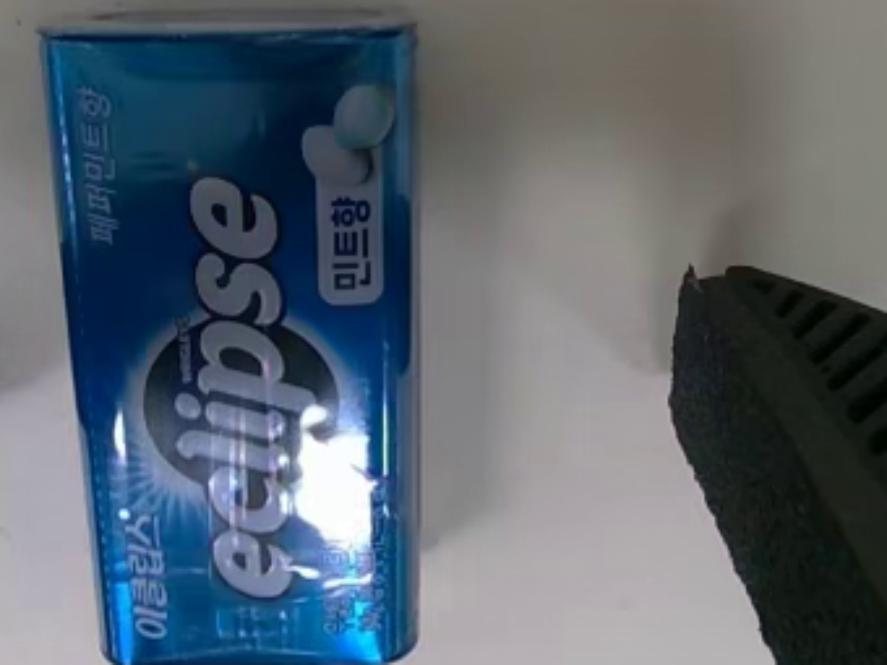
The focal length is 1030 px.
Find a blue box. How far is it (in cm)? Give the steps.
Position in the image: (230, 149)
Endpoints: (72, 342), (416, 338)
Span in the image = √((416 − 72)² + (342 − 338)²) = 344 px
Real span ≈ 3.6 cm
Distance from the camera = focal length × real span ÷ span in the image = 1030 × 3.6 ÷ 344 = 10.8 cm
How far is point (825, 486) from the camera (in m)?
0.08
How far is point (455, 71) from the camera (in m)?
0.12
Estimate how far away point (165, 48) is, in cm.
10.1
